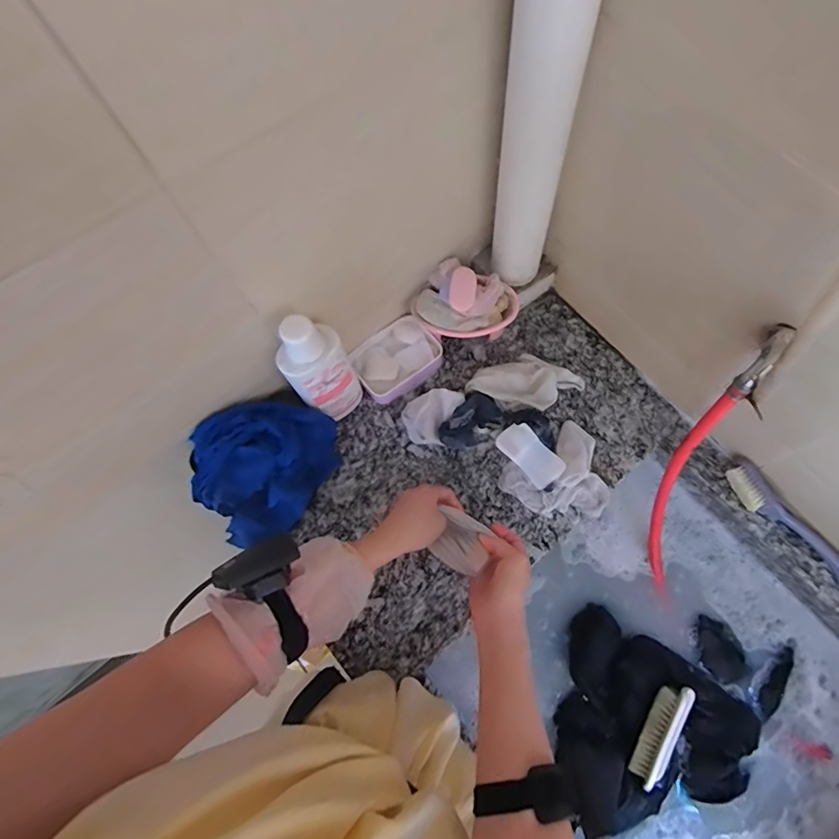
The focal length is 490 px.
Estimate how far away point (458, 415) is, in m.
0.684
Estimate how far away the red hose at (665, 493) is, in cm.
68.7
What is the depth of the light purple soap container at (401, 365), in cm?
73.8
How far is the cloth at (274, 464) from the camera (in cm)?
63.5
